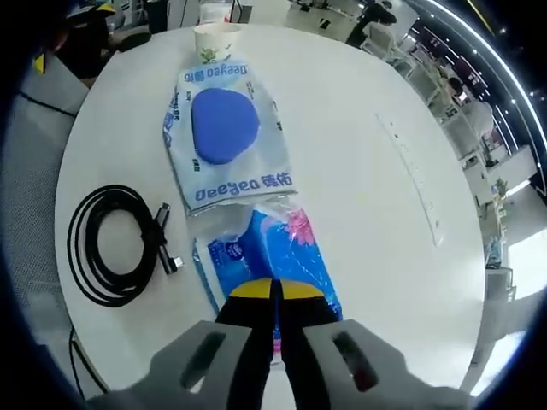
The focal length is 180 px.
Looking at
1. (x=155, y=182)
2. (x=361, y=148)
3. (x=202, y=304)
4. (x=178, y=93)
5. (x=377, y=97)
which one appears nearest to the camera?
(x=202, y=304)

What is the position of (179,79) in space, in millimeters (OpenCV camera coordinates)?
(-133, -165, 178)

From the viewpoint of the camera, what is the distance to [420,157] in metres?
0.309

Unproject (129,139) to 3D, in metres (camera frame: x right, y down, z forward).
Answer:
(-0.178, -0.075, 0.155)

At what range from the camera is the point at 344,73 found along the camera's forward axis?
1.111 feet

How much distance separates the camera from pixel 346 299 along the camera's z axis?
16.2cm

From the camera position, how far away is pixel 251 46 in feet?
0.943

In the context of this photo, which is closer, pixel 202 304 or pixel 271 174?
pixel 202 304

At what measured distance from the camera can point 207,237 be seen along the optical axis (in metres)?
0.150

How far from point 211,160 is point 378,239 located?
8.39 inches

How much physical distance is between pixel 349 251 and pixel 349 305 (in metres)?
0.061

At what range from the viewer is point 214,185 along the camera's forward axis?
0.155 metres

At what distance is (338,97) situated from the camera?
28.2 cm

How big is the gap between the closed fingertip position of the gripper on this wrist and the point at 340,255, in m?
0.076

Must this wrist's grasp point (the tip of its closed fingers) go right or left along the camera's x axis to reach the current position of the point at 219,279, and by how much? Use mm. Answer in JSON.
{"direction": "left", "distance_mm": 57}

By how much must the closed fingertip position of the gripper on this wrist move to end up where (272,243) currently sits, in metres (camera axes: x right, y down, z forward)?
(-0.015, -0.025, 0.003)

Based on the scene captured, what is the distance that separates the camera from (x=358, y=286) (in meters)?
0.171

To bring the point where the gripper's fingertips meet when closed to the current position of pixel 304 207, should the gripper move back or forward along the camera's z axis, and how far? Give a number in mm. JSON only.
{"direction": "forward", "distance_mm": 58}

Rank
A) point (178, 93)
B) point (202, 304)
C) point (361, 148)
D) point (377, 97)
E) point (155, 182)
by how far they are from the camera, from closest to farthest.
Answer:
point (202, 304) → point (155, 182) → point (178, 93) → point (361, 148) → point (377, 97)

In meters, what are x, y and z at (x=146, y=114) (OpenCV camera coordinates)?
(-0.172, -0.115, 0.172)

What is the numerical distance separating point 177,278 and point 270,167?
0.137 m

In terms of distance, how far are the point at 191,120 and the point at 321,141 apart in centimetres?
16.5

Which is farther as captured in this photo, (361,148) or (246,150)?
(361,148)

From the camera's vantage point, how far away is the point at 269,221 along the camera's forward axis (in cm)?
13.8

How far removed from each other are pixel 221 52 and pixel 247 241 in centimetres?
24.8

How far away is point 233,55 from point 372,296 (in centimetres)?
37.9
